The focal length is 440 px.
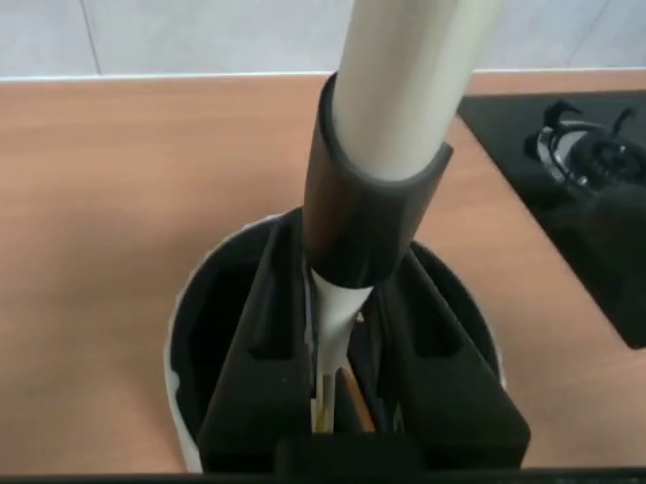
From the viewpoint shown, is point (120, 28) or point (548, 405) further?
point (120, 28)

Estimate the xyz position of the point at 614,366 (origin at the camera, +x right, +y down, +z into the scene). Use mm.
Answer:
(316, 135, 483)

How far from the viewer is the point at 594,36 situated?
0.862 meters

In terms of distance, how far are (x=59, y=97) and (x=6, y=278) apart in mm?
266

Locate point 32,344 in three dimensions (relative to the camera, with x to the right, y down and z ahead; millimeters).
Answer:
(-239, 85, 347)

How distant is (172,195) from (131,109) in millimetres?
156

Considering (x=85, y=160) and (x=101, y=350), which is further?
(x=85, y=160)

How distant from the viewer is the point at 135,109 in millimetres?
544

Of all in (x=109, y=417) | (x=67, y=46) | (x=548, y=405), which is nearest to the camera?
(x=109, y=417)

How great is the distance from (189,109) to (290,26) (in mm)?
204

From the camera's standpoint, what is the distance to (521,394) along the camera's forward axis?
0.428m

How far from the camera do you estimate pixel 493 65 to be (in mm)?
829

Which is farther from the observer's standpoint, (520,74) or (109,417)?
(520,74)

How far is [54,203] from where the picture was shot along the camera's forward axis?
1.422ft

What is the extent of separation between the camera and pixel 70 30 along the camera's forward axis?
54.8 cm

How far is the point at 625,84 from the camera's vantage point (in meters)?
0.900

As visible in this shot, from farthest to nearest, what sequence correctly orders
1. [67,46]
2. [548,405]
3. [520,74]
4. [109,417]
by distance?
[520,74] → [67,46] → [548,405] → [109,417]

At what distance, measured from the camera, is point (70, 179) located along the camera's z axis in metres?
0.456

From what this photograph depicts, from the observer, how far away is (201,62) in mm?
633

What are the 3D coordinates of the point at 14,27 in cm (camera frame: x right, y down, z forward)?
(-38.3, -26.6, 52.4)

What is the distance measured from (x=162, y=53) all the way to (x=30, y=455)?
511 mm

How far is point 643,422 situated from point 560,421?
0.337 ft

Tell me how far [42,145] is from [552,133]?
716 millimetres
